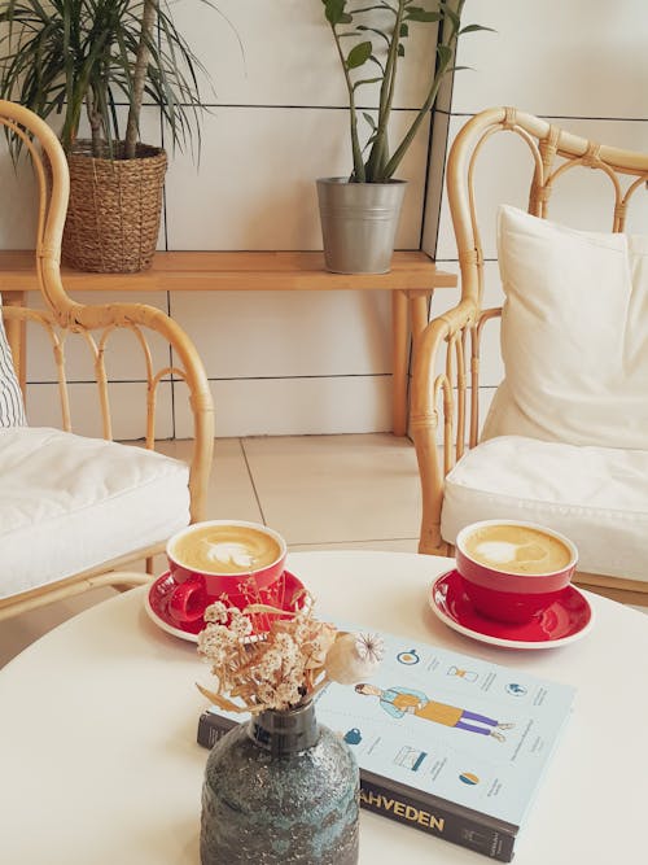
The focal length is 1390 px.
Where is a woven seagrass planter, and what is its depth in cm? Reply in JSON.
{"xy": [113, 209], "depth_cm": 248.4}
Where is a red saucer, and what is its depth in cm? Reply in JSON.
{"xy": [506, 634], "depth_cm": 134.4}
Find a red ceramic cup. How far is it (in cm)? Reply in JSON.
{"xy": [502, 573], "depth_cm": 134.3}
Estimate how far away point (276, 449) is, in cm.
300.0
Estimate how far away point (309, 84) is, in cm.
276.9
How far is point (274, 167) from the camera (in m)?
2.839
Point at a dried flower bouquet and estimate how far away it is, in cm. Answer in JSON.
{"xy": [280, 656], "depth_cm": 99.1}
